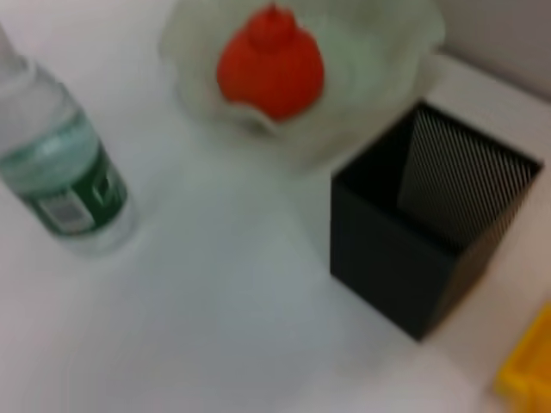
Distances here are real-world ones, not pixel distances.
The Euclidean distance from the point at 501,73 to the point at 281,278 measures 258mm.
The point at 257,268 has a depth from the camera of 346mm.
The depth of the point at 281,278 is 341mm.
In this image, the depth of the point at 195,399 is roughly 302mm.
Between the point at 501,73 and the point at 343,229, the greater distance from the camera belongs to the point at 501,73.
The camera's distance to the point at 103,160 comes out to 322mm.
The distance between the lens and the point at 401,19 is 420mm.
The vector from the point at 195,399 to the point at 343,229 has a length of 131mm.
